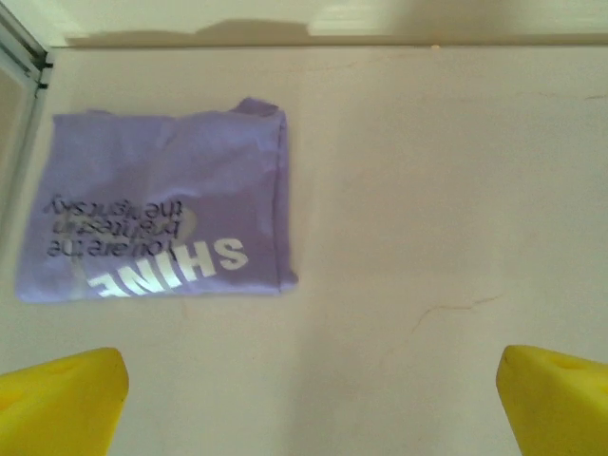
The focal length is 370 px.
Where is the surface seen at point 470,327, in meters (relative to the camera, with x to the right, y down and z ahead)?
(0.148, 0.089, 0.331)

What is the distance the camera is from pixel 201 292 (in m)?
0.326

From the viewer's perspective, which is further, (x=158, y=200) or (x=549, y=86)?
(x=549, y=86)

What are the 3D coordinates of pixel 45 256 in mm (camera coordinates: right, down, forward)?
(-227, 25, 324)

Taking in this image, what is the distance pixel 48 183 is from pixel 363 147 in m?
0.307

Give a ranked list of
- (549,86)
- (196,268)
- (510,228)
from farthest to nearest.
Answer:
(549,86) > (510,228) > (196,268)

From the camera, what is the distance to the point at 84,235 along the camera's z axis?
0.326 meters

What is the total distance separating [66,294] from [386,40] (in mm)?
419

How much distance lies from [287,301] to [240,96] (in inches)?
8.92

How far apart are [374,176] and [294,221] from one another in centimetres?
9.3

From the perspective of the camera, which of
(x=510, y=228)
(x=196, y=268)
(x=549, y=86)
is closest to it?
(x=196, y=268)

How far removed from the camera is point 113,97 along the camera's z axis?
40.9 centimetres

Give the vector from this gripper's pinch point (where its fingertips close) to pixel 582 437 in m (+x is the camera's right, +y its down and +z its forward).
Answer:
(0.048, 0.003, -0.027)

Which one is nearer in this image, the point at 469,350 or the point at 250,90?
the point at 469,350

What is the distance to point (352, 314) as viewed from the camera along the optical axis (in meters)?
0.336

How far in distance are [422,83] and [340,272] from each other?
22.9 centimetres

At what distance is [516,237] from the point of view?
354mm

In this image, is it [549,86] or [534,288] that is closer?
[534,288]

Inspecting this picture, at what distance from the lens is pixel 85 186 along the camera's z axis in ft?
1.145

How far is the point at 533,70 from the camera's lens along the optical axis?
1.344ft

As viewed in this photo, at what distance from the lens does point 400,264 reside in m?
0.349

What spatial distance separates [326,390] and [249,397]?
66mm

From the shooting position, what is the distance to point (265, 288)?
322mm

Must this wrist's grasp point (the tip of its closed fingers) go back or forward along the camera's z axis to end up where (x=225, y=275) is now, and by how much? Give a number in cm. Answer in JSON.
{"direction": "forward", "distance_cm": 22.4}

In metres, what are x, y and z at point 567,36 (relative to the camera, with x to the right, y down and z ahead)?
(0.295, -0.214, 0.415)

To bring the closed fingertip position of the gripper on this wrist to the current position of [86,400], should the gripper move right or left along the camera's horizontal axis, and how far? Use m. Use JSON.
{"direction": "left", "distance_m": 0.048}

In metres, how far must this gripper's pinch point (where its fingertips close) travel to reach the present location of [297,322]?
0.247
